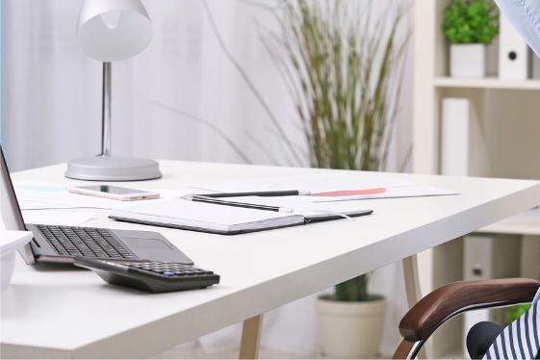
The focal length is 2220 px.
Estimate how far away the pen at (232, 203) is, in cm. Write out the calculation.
Edges: (182, 197), (282, 208)
Real span parallel to the image plane ≈ 15.9 cm
Apparent span = sqrt((282 - 182)^2 + (208 - 197)^2) = 101 px
Depth = focal length * real span / apparent span = 2220 * 15.9 / 101 = 349.5 cm
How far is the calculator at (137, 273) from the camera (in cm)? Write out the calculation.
Edges: (75, 265), (216, 273)
Real span parallel to the image plane ≈ 19.1 cm
Apparent span = sqrt((216 - 75)^2 + (273 - 265)^2) = 141 px
Depth = focal length * real span / apparent span = 2220 * 19.1 / 141 = 300.7 cm
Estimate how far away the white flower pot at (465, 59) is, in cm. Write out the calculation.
Edges: (448, 61), (486, 61)
Real span parallel to the image plane ≈ 8.1 cm
Apparent span = 486 - 448 = 38 px
Depth = focal length * real span / apparent span = 2220 * 8.1 / 38 = 473.2 cm
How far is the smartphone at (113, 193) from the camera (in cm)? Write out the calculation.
Edges: (68, 186), (157, 199)
Real span parallel to the image plane ≈ 14.7 cm
Apparent span = sqrt((157 - 68)^2 + (199 - 186)^2) = 90 px
Depth = focal length * real span / apparent span = 2220 * 14.7 / 90 = 362.6 cm
